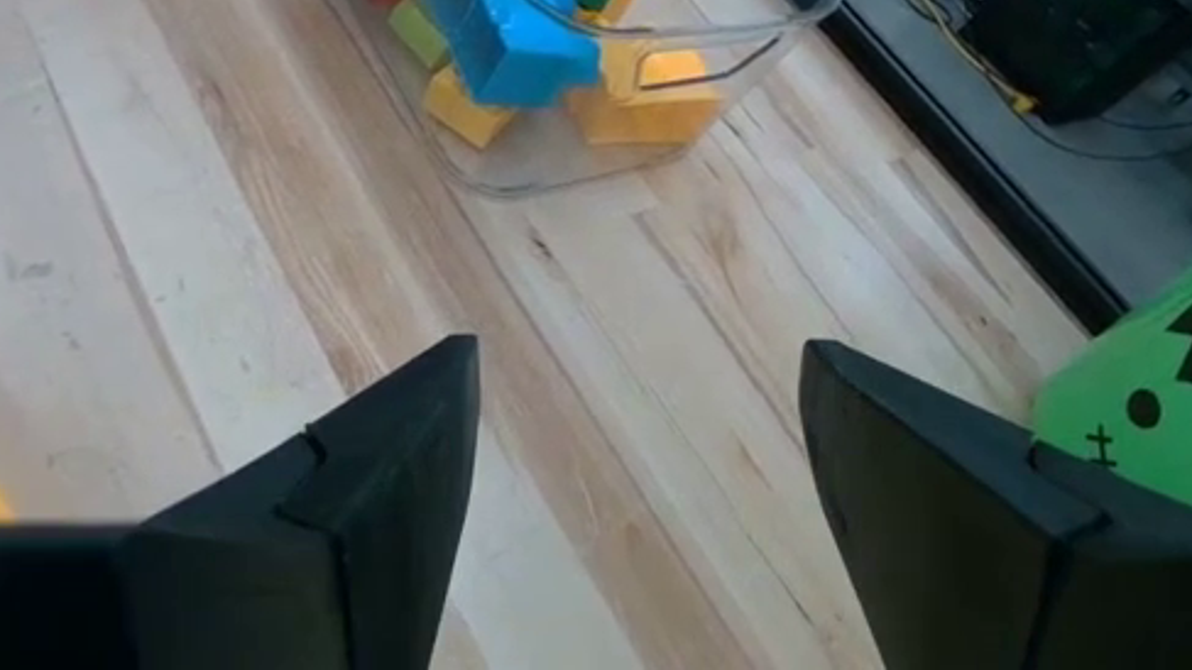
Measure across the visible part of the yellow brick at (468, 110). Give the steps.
Real span: about 3.4 cm
Opposite edges: (431, 84), (497, 131)
Span in the image = sqrt((497 - 431)^2 + (131 - 84)^2) = 81 px
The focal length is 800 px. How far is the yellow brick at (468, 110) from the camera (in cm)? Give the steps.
Distance = focal length * real span / span in the image = 800 * 3.4 / 81 = 33.6 cm
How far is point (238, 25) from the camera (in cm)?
34.1
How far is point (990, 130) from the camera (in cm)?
246.5
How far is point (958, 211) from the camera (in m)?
0.48
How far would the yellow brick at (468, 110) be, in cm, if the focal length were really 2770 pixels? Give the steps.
Distance = focal length * real span / span in the image = 2770 * 3.4 / 81 = 116.3 cm
